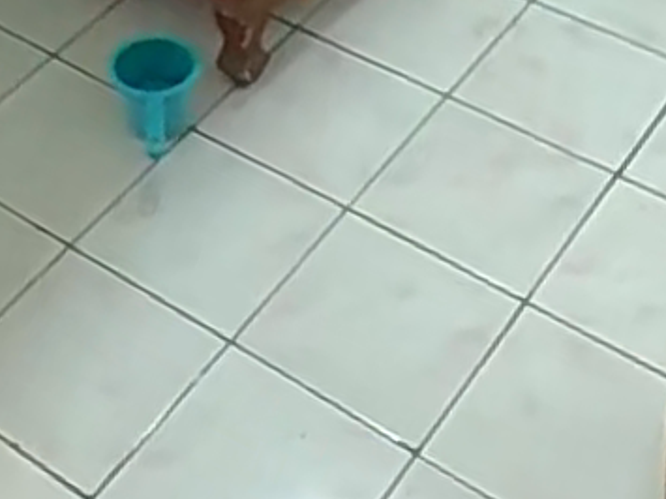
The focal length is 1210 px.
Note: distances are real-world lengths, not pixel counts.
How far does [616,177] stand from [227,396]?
29.62 inches

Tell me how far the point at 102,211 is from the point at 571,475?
800 mm

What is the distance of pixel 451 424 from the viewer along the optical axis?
168.1cm

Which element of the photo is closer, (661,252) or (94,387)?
(94,387)

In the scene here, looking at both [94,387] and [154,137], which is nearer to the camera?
[94,387]

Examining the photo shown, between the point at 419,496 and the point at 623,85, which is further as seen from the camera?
the point at 623,85

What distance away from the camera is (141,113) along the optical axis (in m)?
1.914

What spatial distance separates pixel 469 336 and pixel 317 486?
325 mm

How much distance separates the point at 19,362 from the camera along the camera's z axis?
5.668 ft

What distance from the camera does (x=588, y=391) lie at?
1.741 m

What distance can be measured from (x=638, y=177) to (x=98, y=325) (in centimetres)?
89.0

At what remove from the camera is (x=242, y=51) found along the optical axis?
204.0 cm

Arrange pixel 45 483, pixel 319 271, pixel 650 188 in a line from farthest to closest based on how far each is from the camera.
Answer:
pixel 650 188
pixel 319 271
pixel 45 483

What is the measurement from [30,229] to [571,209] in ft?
2.799

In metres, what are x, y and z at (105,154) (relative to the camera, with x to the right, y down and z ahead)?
(-0.370, -0.155, 1.958)

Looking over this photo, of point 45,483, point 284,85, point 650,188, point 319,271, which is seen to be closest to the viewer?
point 45,483

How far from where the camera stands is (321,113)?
85.62 inches

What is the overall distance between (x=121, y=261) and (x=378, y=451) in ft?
1.617

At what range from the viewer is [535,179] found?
6.588ft

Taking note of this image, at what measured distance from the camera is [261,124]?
2167mm

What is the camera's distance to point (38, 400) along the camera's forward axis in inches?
66.50

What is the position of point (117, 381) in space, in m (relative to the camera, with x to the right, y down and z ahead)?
(-0.304, 0.187, 1.697)

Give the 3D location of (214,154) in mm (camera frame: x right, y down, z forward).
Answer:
(-191, -153, 1954)
